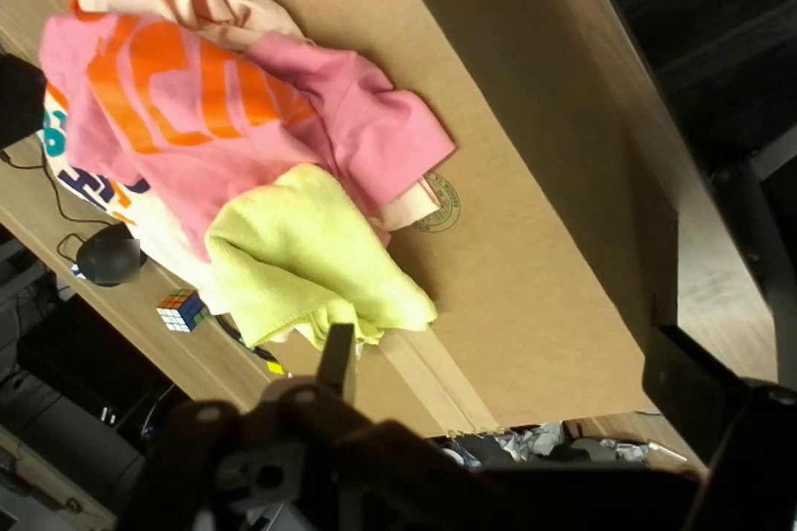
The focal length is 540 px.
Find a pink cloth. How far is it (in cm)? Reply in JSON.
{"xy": [192, 124], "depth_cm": 30.1}
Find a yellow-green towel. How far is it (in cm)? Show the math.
Pixel: (307, 273)
Edge pixels: (231, 314), (377, 238)
Size in pixels = √((377 - 231)² + (314 - 238)²) = 165 px
Physical size ≈ 10.5 cm
Distance from the camera = focal length × physical size / size in pixels = 540 × 10.5 / 165 = 34.4 cm
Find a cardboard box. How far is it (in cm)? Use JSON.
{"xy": [540, 259], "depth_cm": 37.0}
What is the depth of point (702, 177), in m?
0.564
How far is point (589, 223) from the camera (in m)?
0.380
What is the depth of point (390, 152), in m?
0.341
